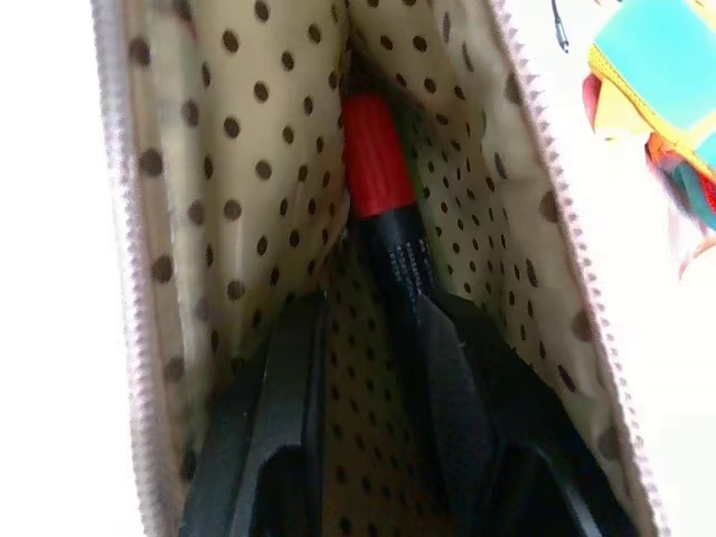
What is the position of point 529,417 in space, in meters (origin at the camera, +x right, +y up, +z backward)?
(0.024, -0.021, -0.061)

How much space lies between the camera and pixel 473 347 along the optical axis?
7.0 cm

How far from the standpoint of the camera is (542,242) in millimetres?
59

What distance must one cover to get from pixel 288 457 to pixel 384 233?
0.066 meters

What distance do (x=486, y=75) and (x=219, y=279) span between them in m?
0.048

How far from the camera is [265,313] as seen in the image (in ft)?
0.257

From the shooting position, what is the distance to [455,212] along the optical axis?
108 millimetres

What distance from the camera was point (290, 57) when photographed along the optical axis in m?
0.077

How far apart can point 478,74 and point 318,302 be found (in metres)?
0.046

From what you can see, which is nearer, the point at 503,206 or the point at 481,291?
the point at 503,206

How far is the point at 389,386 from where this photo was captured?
0.112 m

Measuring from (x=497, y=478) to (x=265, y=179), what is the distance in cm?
5.7

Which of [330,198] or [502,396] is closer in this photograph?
[502,396]

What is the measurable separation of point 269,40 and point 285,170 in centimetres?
2.1

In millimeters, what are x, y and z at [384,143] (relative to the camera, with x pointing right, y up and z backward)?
(8, 31, -109)

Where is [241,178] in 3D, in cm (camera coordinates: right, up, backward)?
(-1.7, 1.4, -6.8)

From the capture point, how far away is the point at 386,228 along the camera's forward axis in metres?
0.110

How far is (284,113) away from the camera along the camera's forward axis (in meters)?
0.077

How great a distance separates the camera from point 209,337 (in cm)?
6.5

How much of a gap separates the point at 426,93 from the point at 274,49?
31 millimetres
